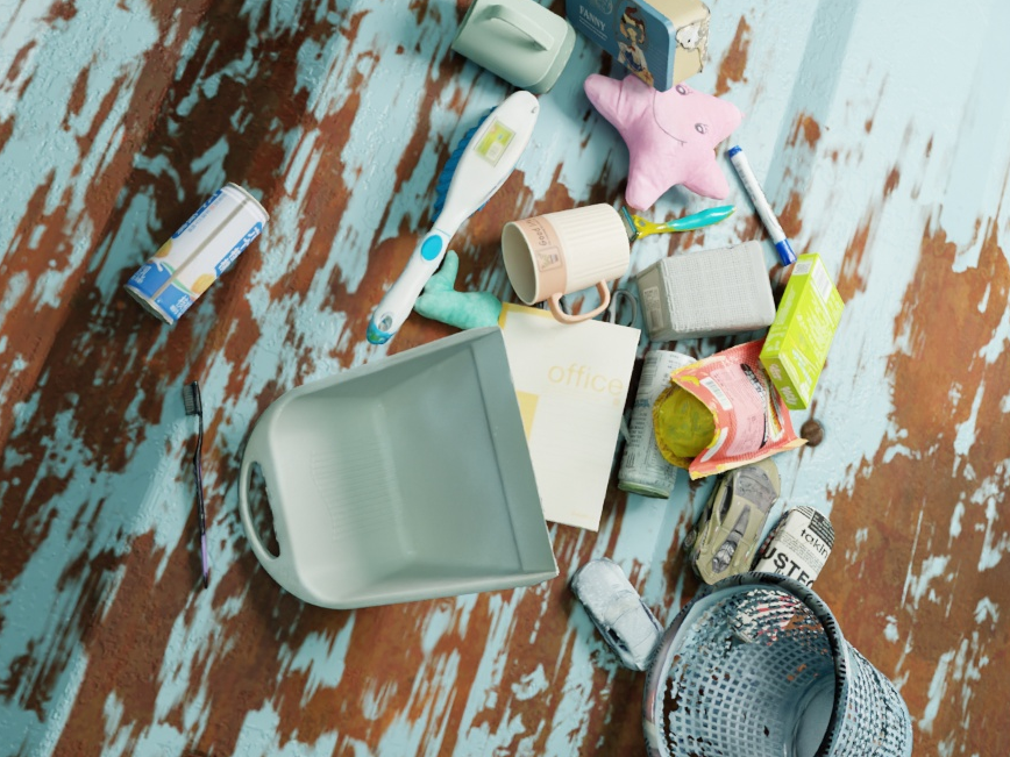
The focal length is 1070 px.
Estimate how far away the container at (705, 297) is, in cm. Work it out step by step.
Edges: (642, 307), (770, 284)
Actual size ≈ 13.6 cm
Apparent size = √((770 − 642)² + (307 − 284)²) = 130 px
Depth = focal length × actual size / apparent size = 1070 × 13.6 / 130 = 111.9 cm
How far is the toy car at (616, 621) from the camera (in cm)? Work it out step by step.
Edges: (581, 566), (649, 664)
Actual size ≈ 11.9 cm
Apparent size = √((649 − 581)² + (664 − 566)²) = 119 px
Depth = focal length × actual size / apparent size = 1070 × 11.9 / 119 = 107.0 cm
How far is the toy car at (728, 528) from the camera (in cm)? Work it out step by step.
Edges: (759, 461), (710, 583)
Actual size ≈ 13.9 cm
Apparent size = √((759 − 710)² + (583 − 461)²) = 131 px
Depth = focal length × actual size / apparent size = 1070 × 13.9 / 131 = 113.5 cm
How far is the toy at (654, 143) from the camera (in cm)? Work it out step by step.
Edges: (597, 111), (740, 111)
Actual size ≈ 15.2 cm
Apparent size = 740 − 597 = 143 px
Depth = focal length × actual size / apparent size = 1070 × 15.2 / 143 = 113.7 cm
